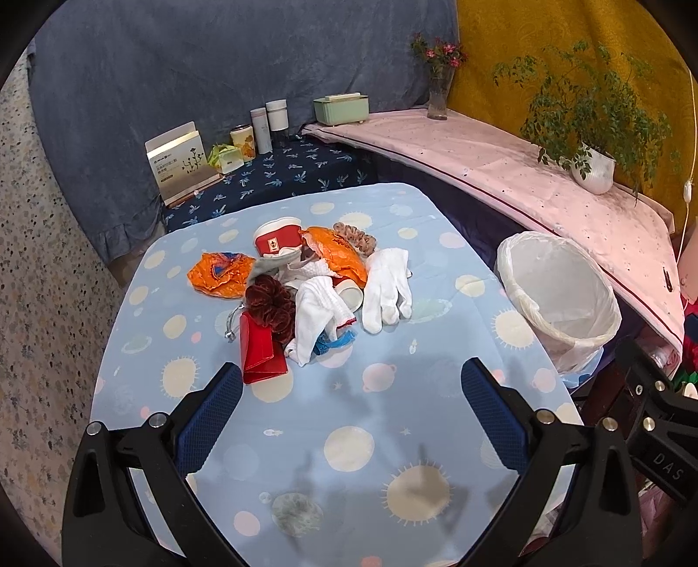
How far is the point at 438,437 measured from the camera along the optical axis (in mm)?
228

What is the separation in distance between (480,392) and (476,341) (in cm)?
24.0

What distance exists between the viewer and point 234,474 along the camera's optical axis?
0.206 metres

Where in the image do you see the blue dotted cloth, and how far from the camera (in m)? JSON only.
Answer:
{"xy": [349, 419], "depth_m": 0.251}

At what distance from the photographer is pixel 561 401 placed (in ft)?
0.737

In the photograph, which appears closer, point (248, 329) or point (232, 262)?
point (248, 329)

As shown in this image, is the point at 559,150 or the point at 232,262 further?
the point at 559,150

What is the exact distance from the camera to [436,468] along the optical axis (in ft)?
0.675

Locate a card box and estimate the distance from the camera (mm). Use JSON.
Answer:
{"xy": [181, 163], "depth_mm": 751}

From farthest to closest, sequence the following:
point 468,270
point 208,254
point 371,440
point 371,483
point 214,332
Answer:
point 208,254
point 468,270
point 214,332
point 371,440
point 371,483

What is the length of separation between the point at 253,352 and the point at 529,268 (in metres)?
0.516

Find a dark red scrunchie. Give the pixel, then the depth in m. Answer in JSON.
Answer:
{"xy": [271, 305], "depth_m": 0.299}

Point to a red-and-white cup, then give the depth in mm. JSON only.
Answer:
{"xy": [277, 237], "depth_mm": 424}

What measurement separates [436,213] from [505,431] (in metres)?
0.498

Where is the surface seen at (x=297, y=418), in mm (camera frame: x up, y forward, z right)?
(-143, 254, -56)

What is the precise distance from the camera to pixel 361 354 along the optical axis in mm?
304

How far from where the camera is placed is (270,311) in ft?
0.970

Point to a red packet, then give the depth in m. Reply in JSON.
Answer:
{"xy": [260, 351], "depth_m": 0.274}

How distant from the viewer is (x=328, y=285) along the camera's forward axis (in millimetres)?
304

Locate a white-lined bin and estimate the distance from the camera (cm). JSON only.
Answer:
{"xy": [561, 296], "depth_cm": 44.0}

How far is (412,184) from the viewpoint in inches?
33.70

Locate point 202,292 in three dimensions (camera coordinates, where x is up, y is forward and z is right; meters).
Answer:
(-0.016, 0.392, -0.241)

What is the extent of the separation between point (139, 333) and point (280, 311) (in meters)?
0.278
